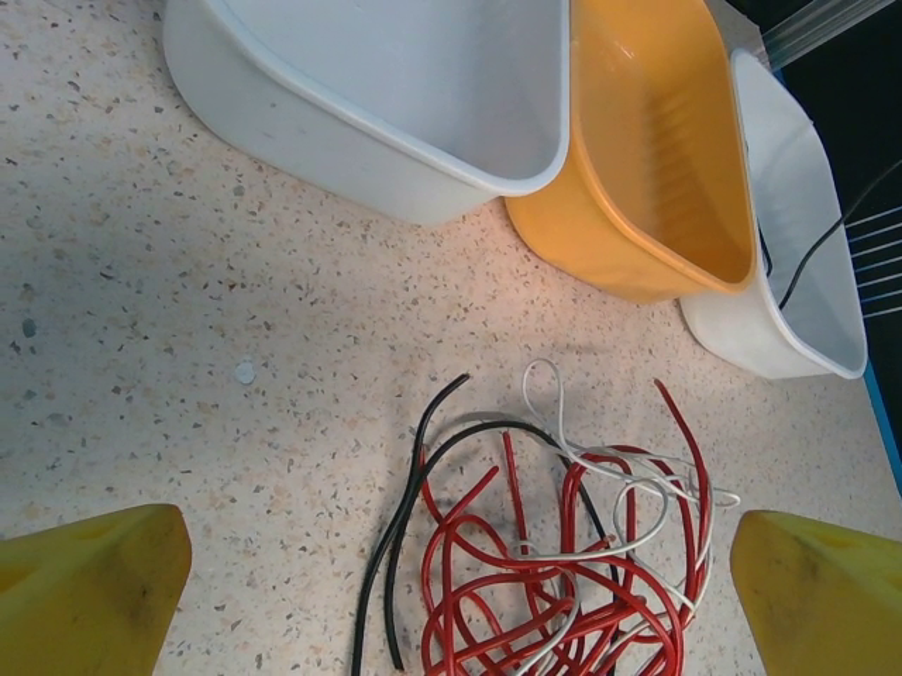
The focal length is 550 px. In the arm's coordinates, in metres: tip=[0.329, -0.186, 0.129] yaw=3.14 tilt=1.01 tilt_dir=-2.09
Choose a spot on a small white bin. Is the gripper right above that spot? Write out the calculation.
Small white bin: at (420, 109)
Where the gripper would land: (241, 538)
Gap right in the image ≈ 0.058 m
Gap up in the image ≈ 0.205 m
Image right, in the arm's axes = (cos(yaw), sin(yaw)) = (cos(3.14), sin(3.14)) = (-1.000, 0.002)
Image up, in the arm's axes = (-sin(yaw), cos(yaw)) = (-0.002, -1.000)
Move = gap right × image right + gap up × image up = 0.058 × (-1.000, 0.002) + 0.205 × (-0.002, -1.000) = (-0.058, -0.205) m
Target = tip + move = (0.329, -0.186) + (-0.058, -0.205) = (0.271, -0.391) m
Length of the move = √((-0.058)² + (-0.205)²) = 0.213 m
Lined up (within 0.02 m)? 0.213 ≥ 0.02, so no
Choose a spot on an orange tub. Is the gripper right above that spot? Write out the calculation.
Orange tub: at (643, 189)
Where the gripper would land: (241, 538)
Gap right in the image ≈ 0.244 m
Gap up in the image ≈ 0.235 m
Image right, in the arm's axes = (cos(yaw), sin(yaw)) = (cos(3.14), sin(3.14)) = (-1.000, 0.002)
Image up, in the arm's axes = (-sin(yaw), cos(yaw)) = (-0.002, -1.000)
Move = gap right × image right + gap up × image up = 0.244 × (-1.000, 0.002) + 0.235 × (-0.002, -1.000) = (-0.244, -0.235) m
Target = tip + move = (0.329, -0.186) + (-0.244, -0.235) = (0.085, -0.421) m
Length of the move = √((-0.244)² + (-0.235)²) = 0.339 m
Lined up (within 0.02 m)? 0.339 ≥ 0.02, so no
